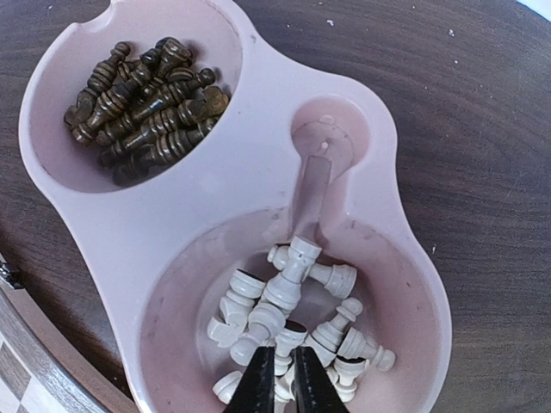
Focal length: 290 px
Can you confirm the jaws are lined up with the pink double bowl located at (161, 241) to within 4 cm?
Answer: no
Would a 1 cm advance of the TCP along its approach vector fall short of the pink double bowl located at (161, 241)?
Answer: yes
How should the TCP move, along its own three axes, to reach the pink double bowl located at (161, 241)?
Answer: 4.6 cm left, 3.3 cm up and 2.6 cm forward
